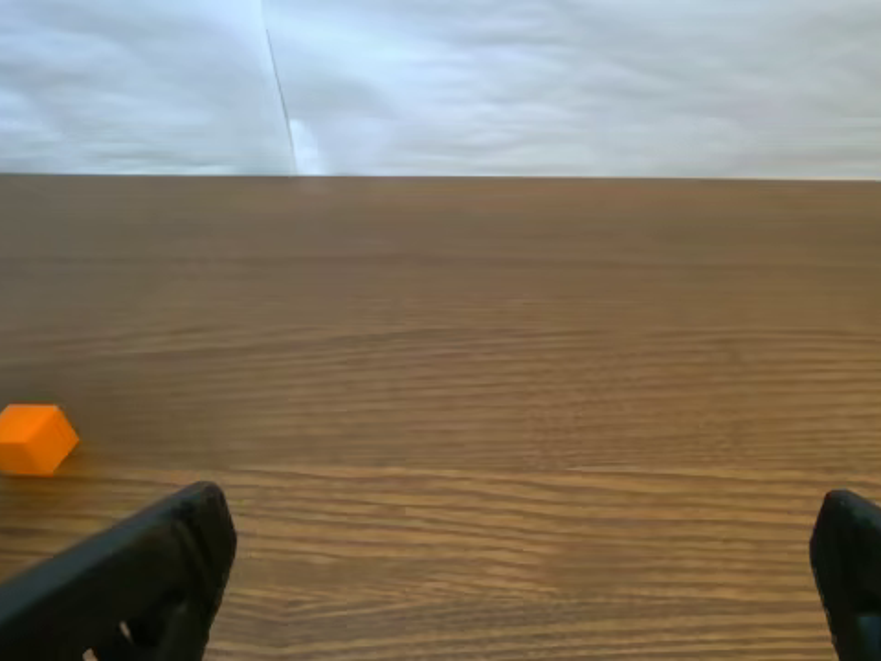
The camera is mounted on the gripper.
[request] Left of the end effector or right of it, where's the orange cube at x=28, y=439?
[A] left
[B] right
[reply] [A]
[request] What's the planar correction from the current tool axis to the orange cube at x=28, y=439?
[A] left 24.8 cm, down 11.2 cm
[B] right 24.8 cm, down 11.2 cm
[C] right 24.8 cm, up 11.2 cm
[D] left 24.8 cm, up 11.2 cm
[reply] [A]
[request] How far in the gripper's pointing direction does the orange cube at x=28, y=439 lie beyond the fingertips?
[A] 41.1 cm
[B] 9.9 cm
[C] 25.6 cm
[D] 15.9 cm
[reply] [D]
